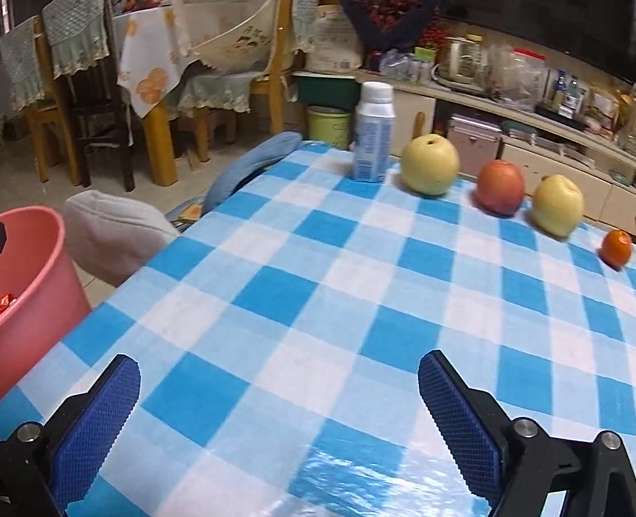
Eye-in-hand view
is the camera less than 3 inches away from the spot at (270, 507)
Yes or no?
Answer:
No.
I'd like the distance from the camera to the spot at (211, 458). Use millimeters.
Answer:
176 millimeters.
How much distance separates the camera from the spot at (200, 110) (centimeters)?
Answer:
147.2 centimeters.
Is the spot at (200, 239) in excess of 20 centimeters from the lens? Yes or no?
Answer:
Yes.
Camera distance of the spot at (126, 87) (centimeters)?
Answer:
100.9 centimeters.
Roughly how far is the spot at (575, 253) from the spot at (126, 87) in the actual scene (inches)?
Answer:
53.5 inches.
